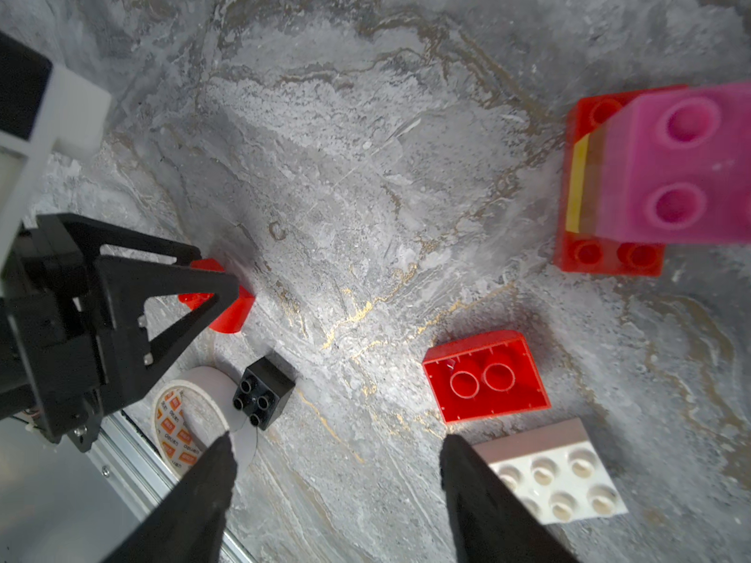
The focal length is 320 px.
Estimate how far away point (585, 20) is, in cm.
13.1
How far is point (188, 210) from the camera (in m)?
0.239
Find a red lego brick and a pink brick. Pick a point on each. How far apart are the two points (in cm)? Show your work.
Red lego brick: at (481, 372), depth: about 15.1 cm
Pink brick: at (703, 159), depth: about 6.7 cm
Gap in the image plane: about 6.7 cm
Depth gap = 15.1 - 6.7 = 8.4 cm
Total distance = sqrt(gap in the image plane^2 + depth gap^2) = sqrt(6.7^2 + 8.4^2) = 10.7 cm
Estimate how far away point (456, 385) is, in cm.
15.5
